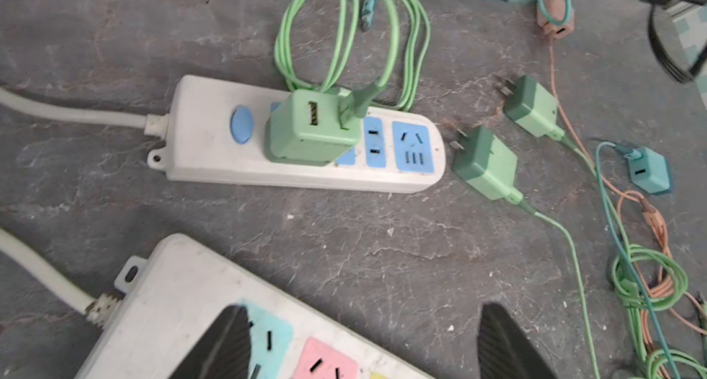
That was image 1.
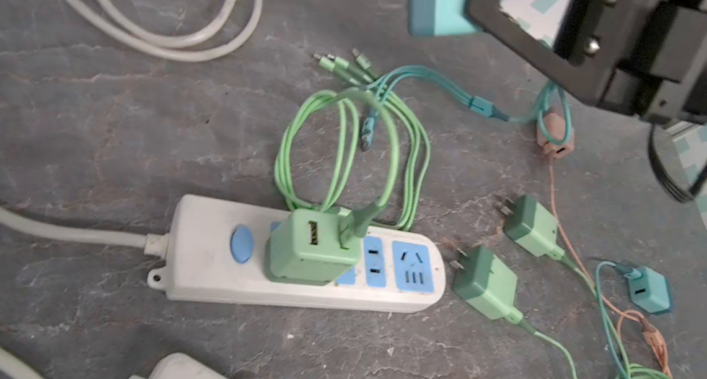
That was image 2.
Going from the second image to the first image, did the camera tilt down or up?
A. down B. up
A

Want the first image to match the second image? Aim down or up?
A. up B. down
A

